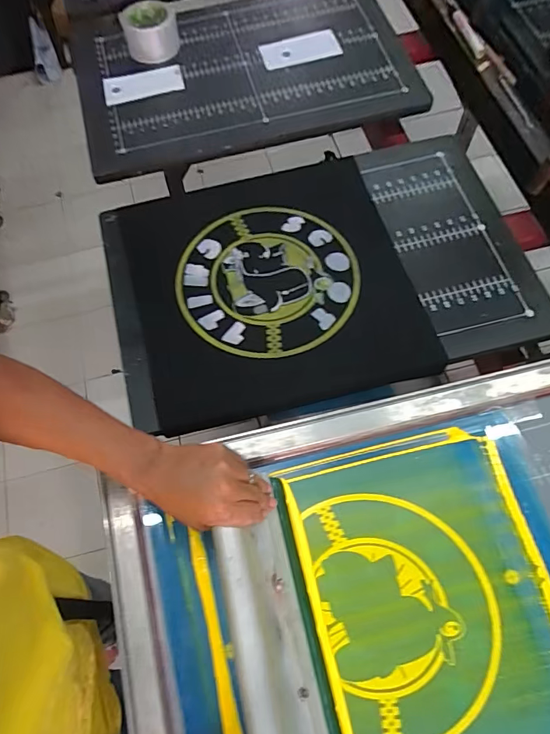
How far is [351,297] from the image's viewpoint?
25.89 inches

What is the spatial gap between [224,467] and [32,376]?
20.9 cm

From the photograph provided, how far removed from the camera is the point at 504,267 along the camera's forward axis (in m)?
0.682

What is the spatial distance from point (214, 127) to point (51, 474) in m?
1.167

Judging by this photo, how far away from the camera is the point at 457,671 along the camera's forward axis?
406mm

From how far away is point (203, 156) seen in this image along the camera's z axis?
839 millimetres

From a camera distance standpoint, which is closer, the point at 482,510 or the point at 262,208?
the point at 482,510

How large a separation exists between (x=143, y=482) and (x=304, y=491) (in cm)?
20.5

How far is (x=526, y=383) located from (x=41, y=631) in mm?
586

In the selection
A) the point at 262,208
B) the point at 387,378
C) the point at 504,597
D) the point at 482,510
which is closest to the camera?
the point at 504,597

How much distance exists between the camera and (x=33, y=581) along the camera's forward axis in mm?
323

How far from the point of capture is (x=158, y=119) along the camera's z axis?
0.884 metres

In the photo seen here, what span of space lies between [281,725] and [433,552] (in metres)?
0.251

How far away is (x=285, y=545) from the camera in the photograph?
450 millimetres

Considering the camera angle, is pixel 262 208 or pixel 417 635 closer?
pixel 417 635

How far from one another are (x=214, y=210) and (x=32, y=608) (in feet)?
2.259

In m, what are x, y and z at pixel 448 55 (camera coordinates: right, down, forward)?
(0.324, -0.562, 0.978)

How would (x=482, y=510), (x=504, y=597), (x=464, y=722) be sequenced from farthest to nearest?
(x=482, y=510), (x=504, y=597), (x=464, y=722)

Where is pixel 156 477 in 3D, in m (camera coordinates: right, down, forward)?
(-0.112, 0.109, 0.388)

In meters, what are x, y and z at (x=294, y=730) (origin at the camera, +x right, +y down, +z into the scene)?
(0.017, 0.313, 0.316)

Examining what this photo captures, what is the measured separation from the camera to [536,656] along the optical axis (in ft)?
1.356

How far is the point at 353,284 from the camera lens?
2.188ft

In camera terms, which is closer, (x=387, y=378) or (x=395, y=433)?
(x=395, y=433)
